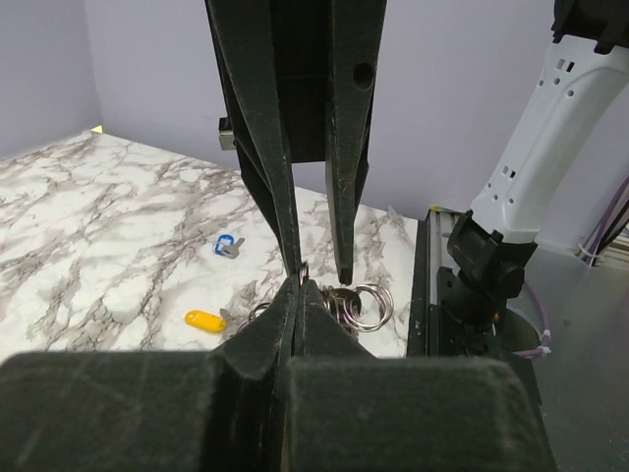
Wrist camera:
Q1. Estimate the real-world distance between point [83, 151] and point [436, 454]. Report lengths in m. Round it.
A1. About 0.86 meters, straight-line.

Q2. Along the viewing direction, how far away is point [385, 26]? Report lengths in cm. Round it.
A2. 63 centimeters from the camera.

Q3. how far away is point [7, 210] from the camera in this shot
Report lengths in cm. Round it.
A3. Roughly 54 centimeters from the viewpoint.

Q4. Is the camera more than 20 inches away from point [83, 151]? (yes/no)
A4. Yes

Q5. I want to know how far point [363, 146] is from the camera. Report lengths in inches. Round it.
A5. Estimated at 6 inches.

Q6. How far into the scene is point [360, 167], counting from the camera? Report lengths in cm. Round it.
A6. The depth is 16 centimeters.

